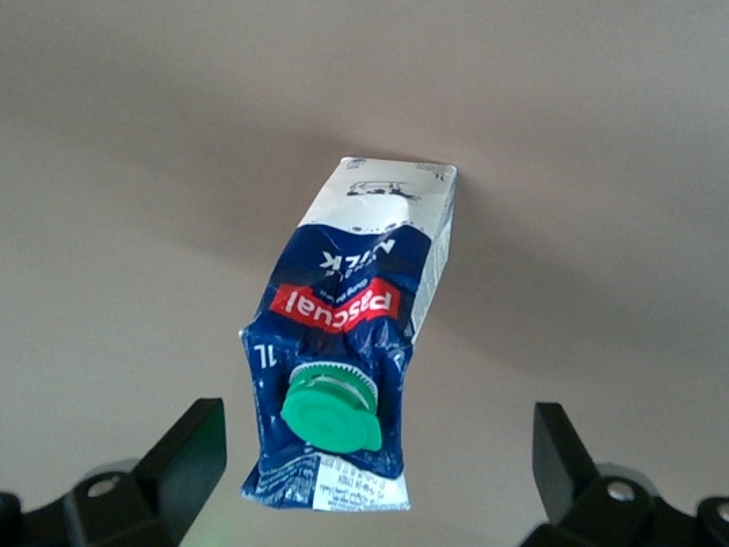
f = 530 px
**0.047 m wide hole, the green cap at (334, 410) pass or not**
Yep

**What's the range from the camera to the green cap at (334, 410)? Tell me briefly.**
About 0.167 m from the camera.

